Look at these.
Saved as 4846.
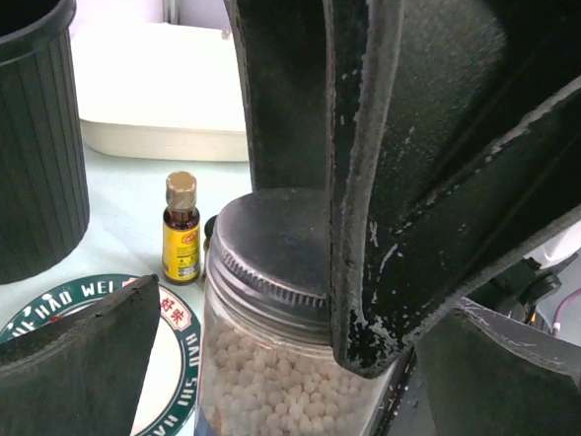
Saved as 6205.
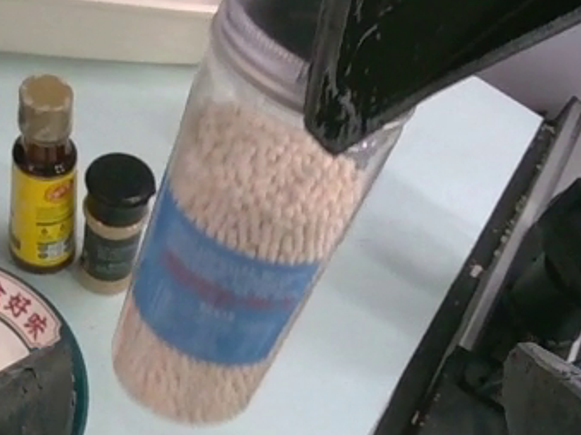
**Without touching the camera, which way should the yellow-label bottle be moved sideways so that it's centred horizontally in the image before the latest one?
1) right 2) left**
1)

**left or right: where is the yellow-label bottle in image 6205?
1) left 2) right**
1)

